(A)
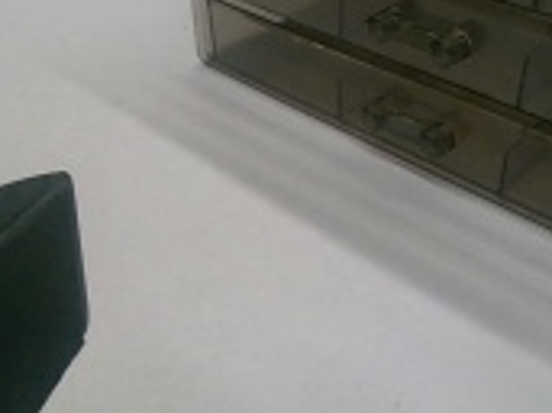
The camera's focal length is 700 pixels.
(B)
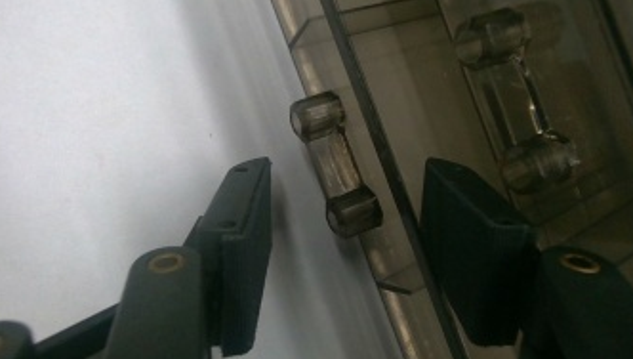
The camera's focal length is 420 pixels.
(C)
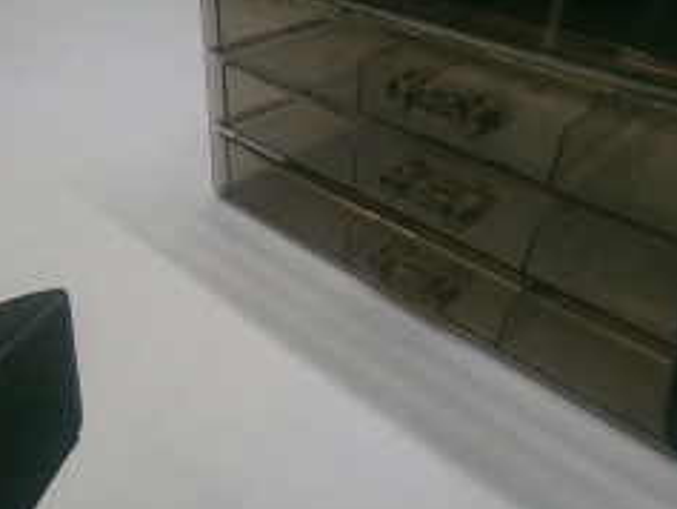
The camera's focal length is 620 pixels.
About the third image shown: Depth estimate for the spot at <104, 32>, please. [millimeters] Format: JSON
{"answer_mm": 468}

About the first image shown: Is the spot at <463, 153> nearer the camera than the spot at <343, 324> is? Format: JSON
{"answer": false}

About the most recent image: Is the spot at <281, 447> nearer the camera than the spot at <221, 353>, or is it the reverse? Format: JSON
{"answer": "spot at <281, 447>"}

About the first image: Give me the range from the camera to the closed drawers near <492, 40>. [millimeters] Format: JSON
{"answer_mm": 201}

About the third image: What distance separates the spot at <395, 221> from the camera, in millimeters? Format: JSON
{"answer_mm": 226}

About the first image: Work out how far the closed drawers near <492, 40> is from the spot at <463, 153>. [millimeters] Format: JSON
{"answer_mm": 43}

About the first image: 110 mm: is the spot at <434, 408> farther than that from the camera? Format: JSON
{"answer": true}

